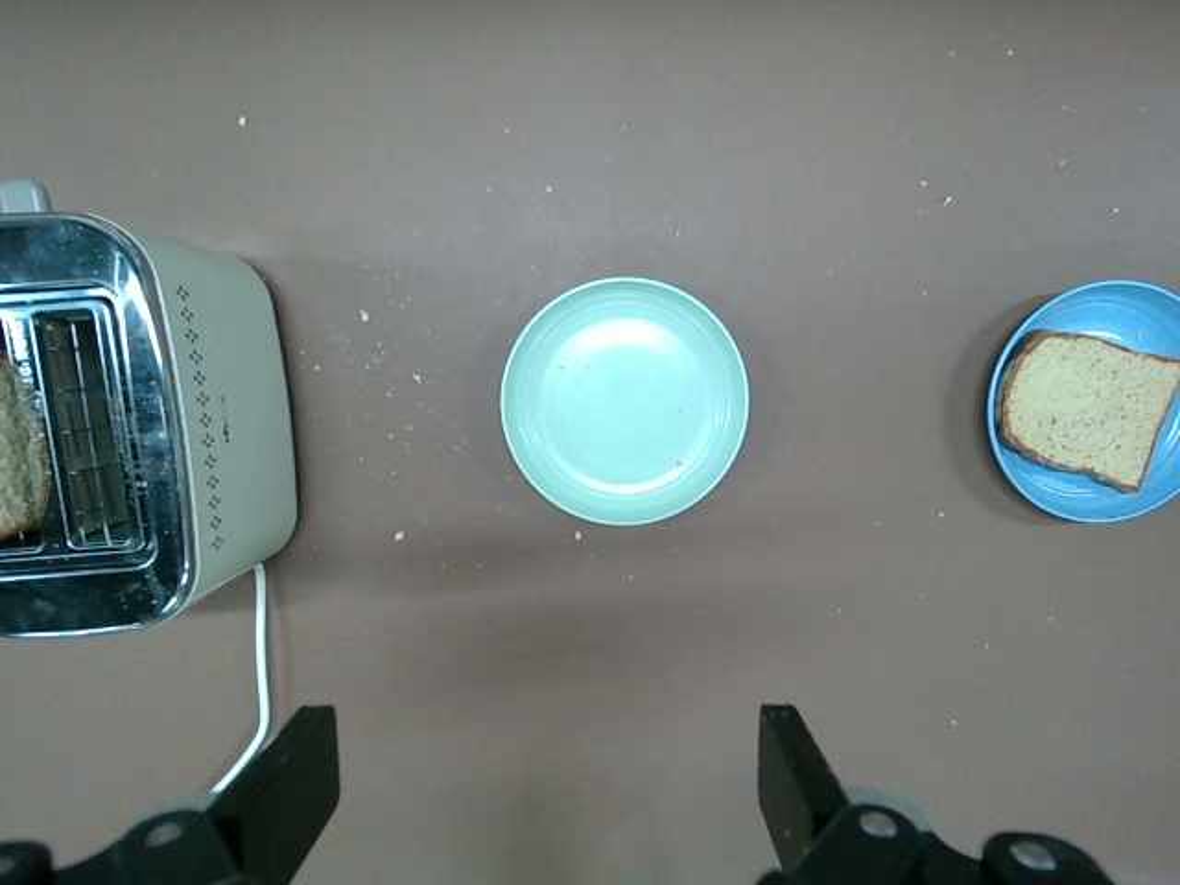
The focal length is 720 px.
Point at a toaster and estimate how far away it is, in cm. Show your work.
Pixel: (141, 336)
Edge pixels: (148, 235), (148, 624)
Span in pixels = 624 − 235 = 389 px
Physical span ≈ 23.3 cm
Depth = focal length × physical span ÷ span in pixels = 720 × 23.3 ÷ 389 = 43.1 cm
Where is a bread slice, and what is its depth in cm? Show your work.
Pixel: (1083, 401)
Edge pixels: (1062, 467), (1105, 342)
Span in pixels = √((1105 − 1062)² + (467 − 342)²) = 132 px
Physical span ≈ 10.5 cm
Depth = focal length × physical span ÷ span in pixels = 720 × 10.5 ÷ 132 = 57.3 cm
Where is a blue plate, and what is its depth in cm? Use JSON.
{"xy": [1132, 314], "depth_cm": 57.9}
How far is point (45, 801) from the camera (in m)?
0.628
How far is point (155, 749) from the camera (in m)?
0.624
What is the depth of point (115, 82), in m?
0.555
